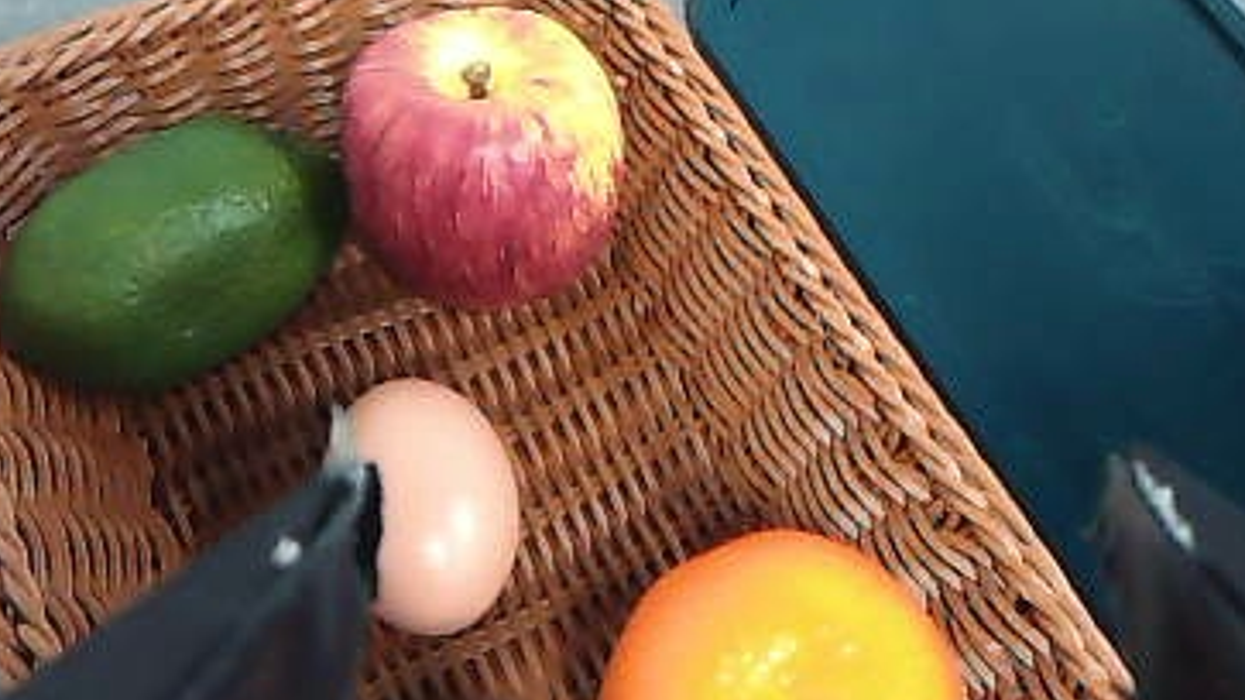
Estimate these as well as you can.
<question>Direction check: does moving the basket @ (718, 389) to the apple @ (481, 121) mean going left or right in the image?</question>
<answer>left</answer>
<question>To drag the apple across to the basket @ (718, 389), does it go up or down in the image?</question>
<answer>down</answer>
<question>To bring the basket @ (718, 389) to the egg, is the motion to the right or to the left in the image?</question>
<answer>left</answer>
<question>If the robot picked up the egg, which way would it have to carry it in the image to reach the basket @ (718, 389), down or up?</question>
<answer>up</answer>
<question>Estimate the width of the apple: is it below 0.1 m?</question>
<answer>Yes.</answer>
